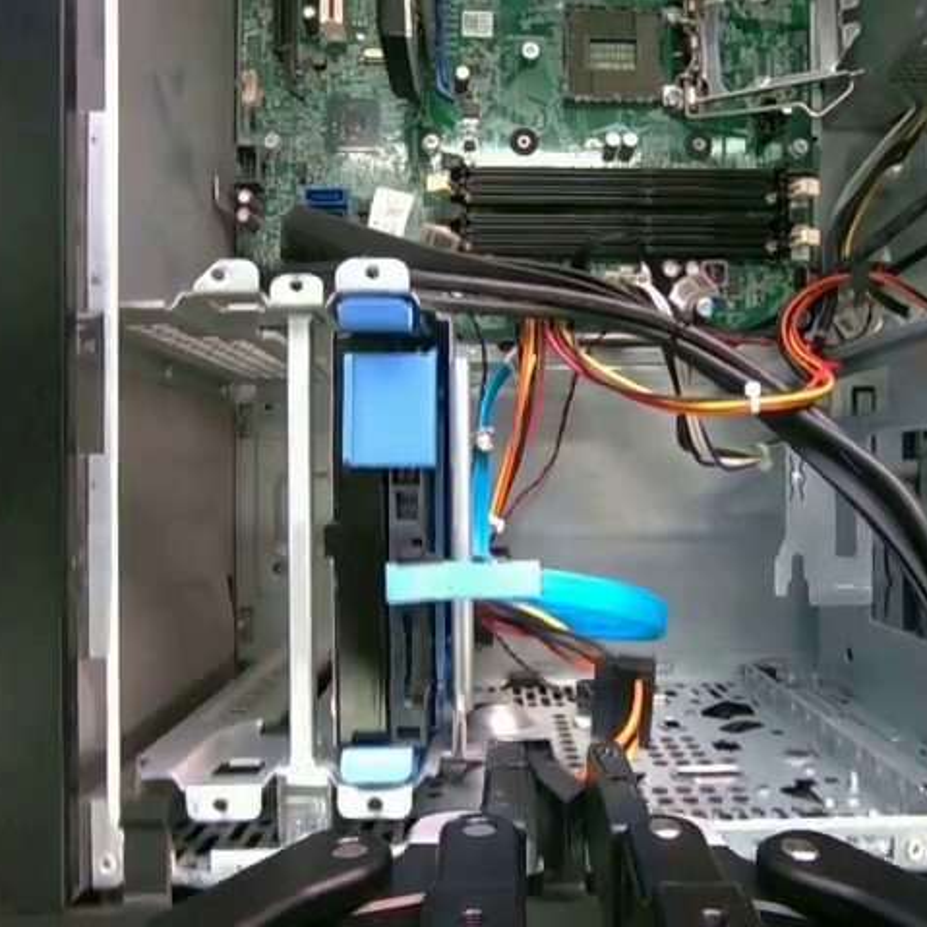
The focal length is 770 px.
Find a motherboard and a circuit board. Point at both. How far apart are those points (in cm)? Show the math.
Motherboard: pixel (519, 128), depth ≈ 32.3 cm
Circuit board: pixel (322, 122), depth ≈ 32.0 cm
Offset in the image plane ≈ 8.3 cm
Depth offset = 32.3 - 32.0 = 0.3 cm
Distance = √(offset in the image plane² + depth offset²) = √(8.3² + 0.3²) = 8.3 cm
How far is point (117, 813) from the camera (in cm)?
16.8
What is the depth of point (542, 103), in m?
0.32
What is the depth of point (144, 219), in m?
0.24
